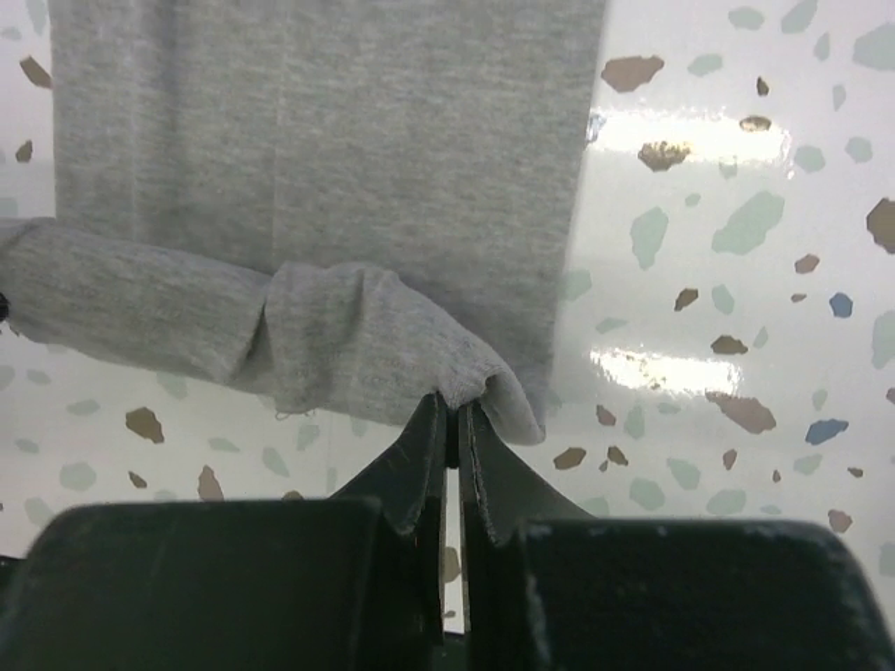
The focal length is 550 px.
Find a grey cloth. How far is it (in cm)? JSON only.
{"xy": [262, 153], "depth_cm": 21.2}
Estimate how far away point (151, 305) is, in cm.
17.5
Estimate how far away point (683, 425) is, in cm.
21.8
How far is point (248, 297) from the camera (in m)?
0.176
